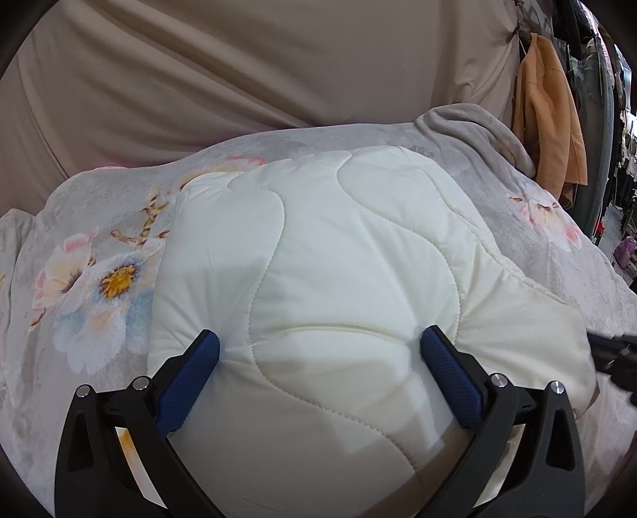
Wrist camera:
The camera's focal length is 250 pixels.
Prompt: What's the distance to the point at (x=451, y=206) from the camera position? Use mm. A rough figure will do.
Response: 145 millimeters.

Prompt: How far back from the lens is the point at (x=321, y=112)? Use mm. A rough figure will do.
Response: 490 millimeters.

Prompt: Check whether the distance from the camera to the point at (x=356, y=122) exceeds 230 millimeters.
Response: Yes.

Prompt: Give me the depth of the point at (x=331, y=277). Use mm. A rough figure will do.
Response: 114 millimeters.

